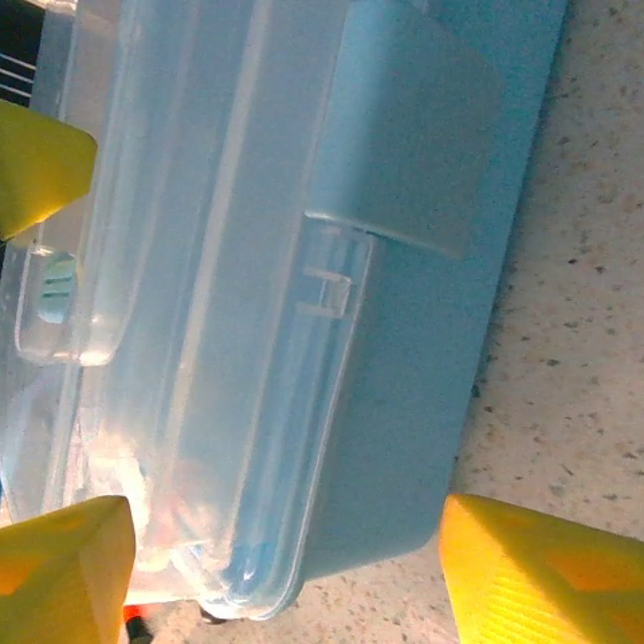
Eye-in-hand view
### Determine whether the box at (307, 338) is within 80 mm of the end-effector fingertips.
Yes.

